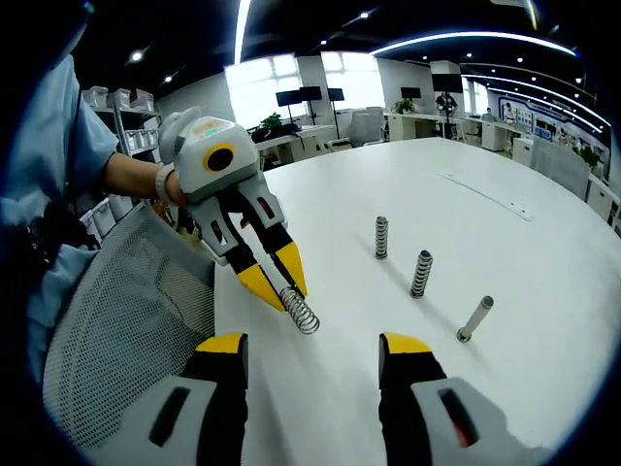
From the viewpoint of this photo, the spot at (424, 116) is 104 in away.
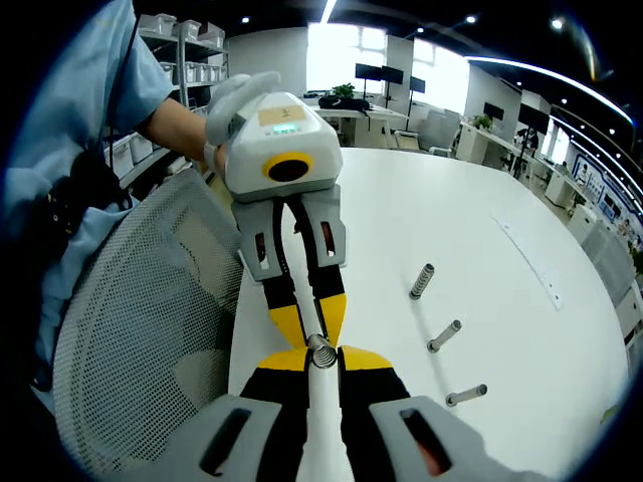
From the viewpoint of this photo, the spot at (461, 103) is 135 in away.
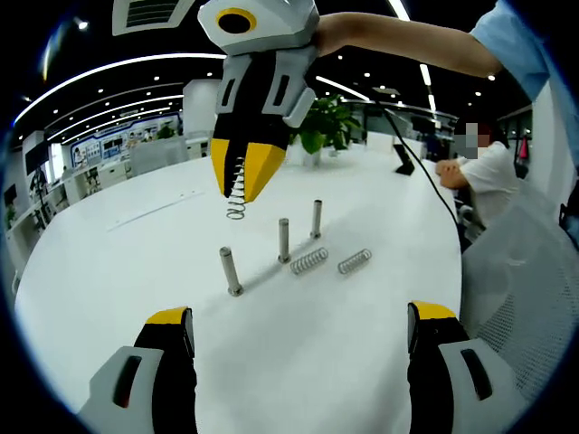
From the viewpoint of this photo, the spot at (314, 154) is 28 in away.
